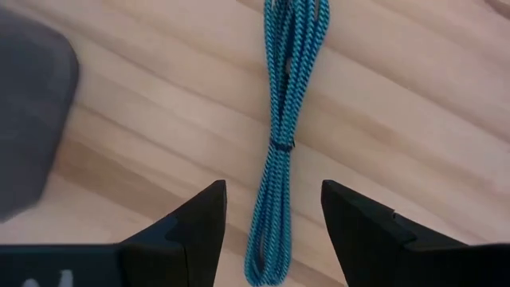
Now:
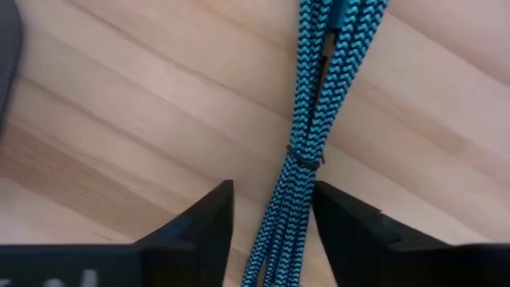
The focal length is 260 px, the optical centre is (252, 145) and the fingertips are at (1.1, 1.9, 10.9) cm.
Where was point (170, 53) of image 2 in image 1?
[180, 82]
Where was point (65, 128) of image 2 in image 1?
[106, 138]
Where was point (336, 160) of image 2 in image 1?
[306, 154]
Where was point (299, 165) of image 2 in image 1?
[276, 149]
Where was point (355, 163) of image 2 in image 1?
[324, 157]
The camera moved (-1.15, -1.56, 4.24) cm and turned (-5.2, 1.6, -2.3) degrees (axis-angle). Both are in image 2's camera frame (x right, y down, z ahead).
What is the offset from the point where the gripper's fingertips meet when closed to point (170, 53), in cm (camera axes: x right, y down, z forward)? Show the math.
Same point in image 1: (180, 82)
Lens distortion: small
Corrected for the turn = (180, 82) rotated by (5.2, -1.6, 2.3) degrees = (173, 53)
Disparity in x = 173 - 170 = 3 px, too small to triangulate
Depth by eye ~ 11.0 cm
Right of the camera = (x - centre x) * depth / focal length = (170 - 252) * 11.0 / 260 = -3.5 cm
Down from the camera = (y - centre y) * depth / focal length = (53 - 145) * 11.0 / 260 = -3.9 cm
Offset = (right, down, depth) - fingertips = (-3.5, -3.9, 11.0) - (1.1, 1.9, 10.9) = (-4.6, -5.8, 0.1) cm
Between the fingers? no
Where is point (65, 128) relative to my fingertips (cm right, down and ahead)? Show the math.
Same point in image 1: (106, 138)
Lens distortion: small
Corrected for the turn = (106, 138) rotated by (5.2, -1.6, 2.3) degrees = (96, 108)
Disparity in x = 96 - 65 = 31 px
Pixels from centre = 96 - 252 = -156 px
Depth = (focal length * move right - pixels from centre * move ahead) / disparity = (260 * (-1.15) - (-156) * 4.24) / 31 = (-299 - (-661.44)) / 31 = 362.44 / 31 = 11.7 cm
Right of the camera = (x - centre x) * depth / focal length = (65 - 252) * 11.7 / 260 = -8.4 cm
Down from the camera = (y - centre y) * depth / focal length = (128 - 145) * 11.7 / 260 = -0.8 cm
Offset = (right, down, depth) - fingertips = (-8.4, -0.8, 11.7) - (1.1, 1.9, 10.9) = (-9.5, -2.7, 0.8) cm
Between the fingers? no
